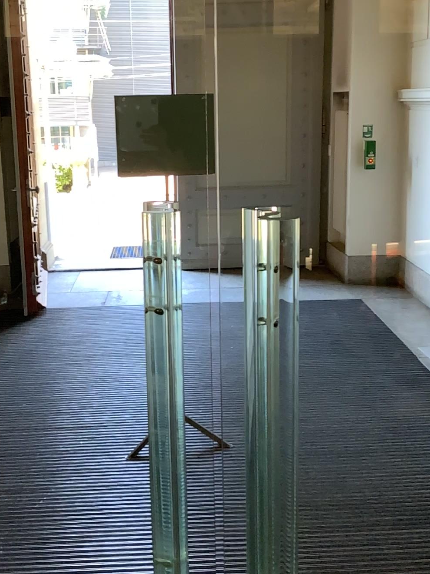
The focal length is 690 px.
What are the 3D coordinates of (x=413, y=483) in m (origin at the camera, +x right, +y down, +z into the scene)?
(0.91, 0.90, 3.33)

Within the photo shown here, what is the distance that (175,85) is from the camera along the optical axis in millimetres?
1627

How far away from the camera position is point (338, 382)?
174 inches

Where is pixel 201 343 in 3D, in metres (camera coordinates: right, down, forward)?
(-0.10, 0.40, 5.04)

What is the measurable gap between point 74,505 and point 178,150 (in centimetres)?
173

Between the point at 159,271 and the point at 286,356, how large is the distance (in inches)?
14.4

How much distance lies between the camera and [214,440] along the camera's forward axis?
3.65m

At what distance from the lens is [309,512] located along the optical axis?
10.2 ft

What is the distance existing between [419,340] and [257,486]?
2.24 m

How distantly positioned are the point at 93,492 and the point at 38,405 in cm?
105

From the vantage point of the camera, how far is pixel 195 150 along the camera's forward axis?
343cm

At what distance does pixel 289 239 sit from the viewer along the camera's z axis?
145 cm

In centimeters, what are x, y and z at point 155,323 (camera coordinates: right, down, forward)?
(-14, 9, 164)

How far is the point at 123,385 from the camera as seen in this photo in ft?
14.6

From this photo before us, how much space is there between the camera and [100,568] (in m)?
2.76

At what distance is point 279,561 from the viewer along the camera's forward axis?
2.78 metres
